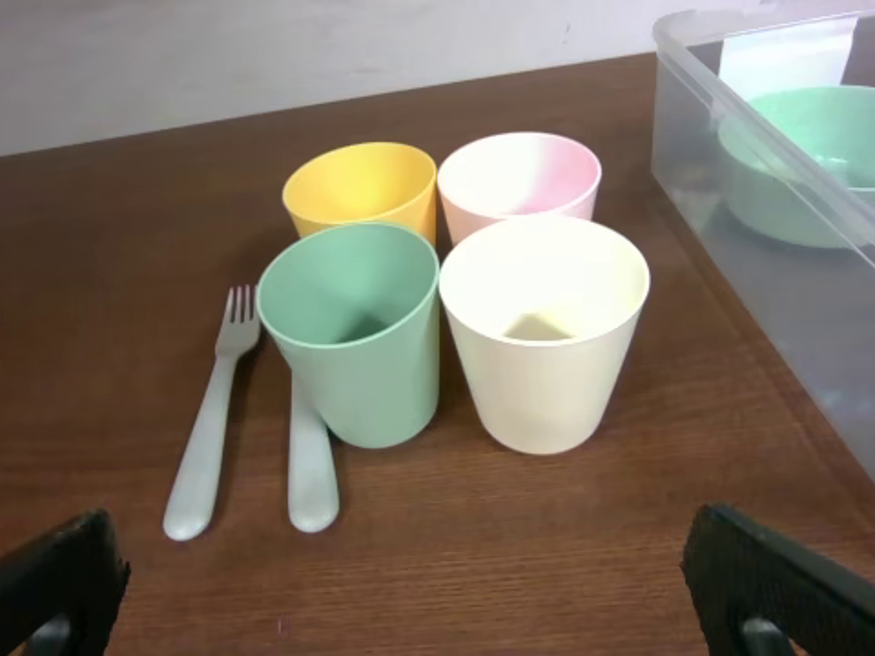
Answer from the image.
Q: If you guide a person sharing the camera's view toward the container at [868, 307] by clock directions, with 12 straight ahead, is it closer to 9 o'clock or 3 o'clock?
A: 3 o'clock
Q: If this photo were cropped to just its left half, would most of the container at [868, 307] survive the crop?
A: no
